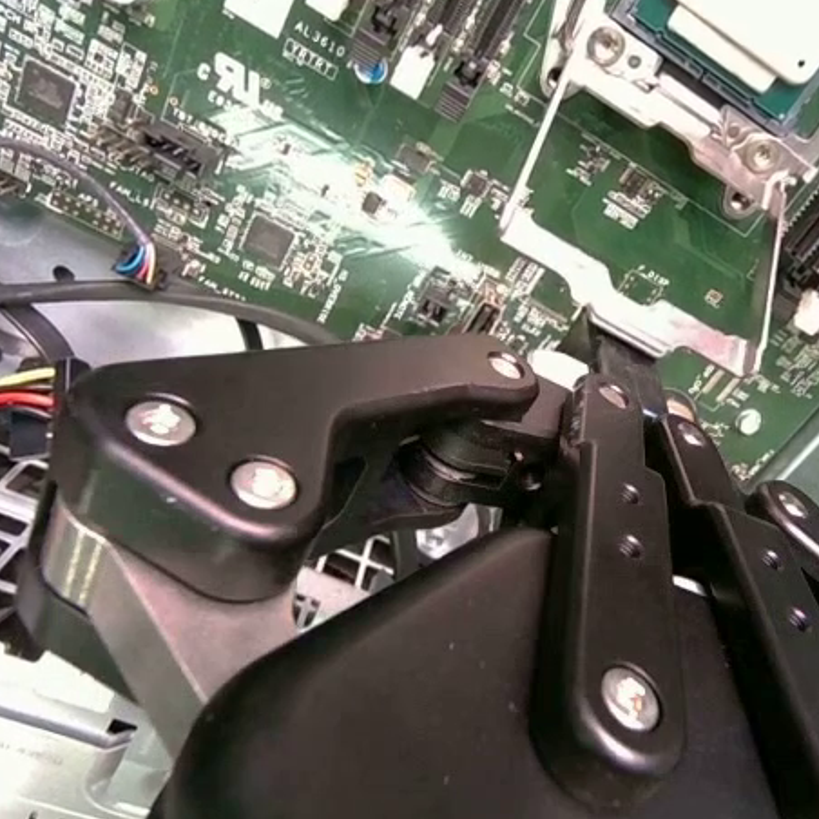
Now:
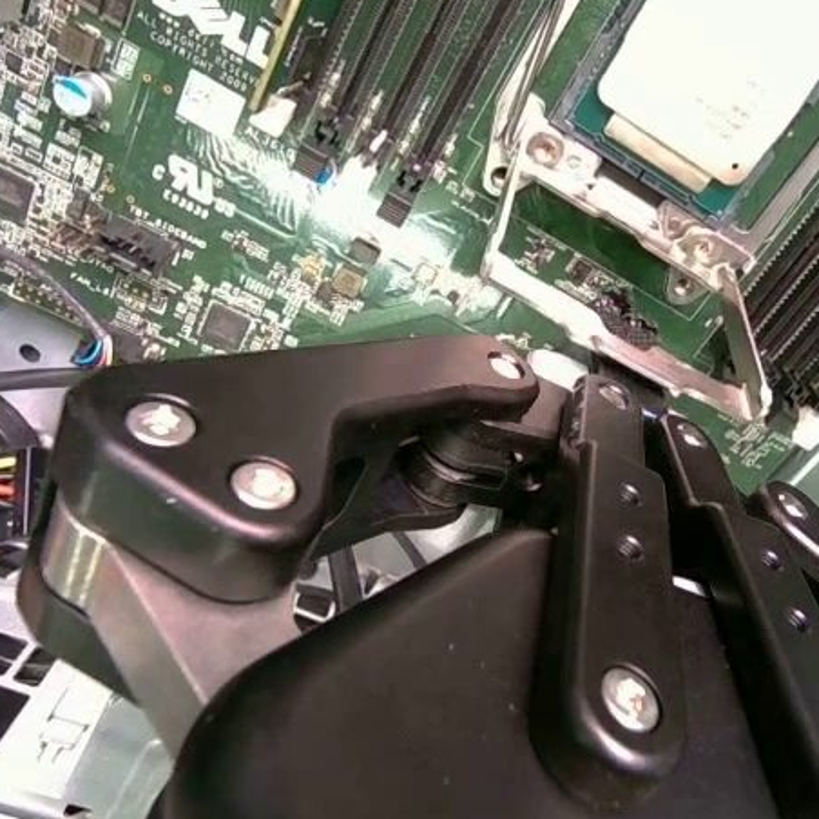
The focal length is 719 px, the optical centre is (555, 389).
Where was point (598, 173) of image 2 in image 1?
[660, 72]
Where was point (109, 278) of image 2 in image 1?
[150, 187]
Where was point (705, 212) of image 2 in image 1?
[767, 116]
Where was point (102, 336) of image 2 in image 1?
[145, 242]
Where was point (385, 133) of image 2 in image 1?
[440, 27]
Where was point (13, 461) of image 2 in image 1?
[52, 372]
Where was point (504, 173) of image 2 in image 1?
[558, 75]
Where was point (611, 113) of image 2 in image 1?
[676, 5]
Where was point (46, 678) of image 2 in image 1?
hidden
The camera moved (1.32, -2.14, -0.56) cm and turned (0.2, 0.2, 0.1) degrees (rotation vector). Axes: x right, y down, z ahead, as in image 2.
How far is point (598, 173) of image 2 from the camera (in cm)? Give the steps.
Match in image 1: (660, 72)
Lens distortion: small
Without the rotation = (660, 72) rotated by (-0.2, -0.2, -0.1) degrees = (657, 75)
Disparity in y = 75 - 173 = -98 px
Pixels from centre = 75 - 389 = -314 px
Depth = (focal length * move down - pixels from centre * move ahead) / disparity = (719 * (-2.14) - (-314) * (-0.56)) / (-98) = (-1538.66 - 175.84) / (-98) = -1714.5 / (-98) = 17.5 cm
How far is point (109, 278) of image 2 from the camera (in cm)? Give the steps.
Match in image 1: (150, 187)
Lens distortion: small
Without the rotation = (150, 187) rotated by (-0.2, -0.2, -0.1) degrees = (147, 190)
Disparity in y = 190 - 278 = -88 px
Pixels from centre = 190 - 389 = -199 px
Depth = (focal length * move down - pixels from centre * move ahead) / disparity = (719 * (-2.14) - (-199) * (-0.56)) / (-88) = (-1538.66 - 111.44) / (-88) = -1650.1 / (-88) = 18.8 cm
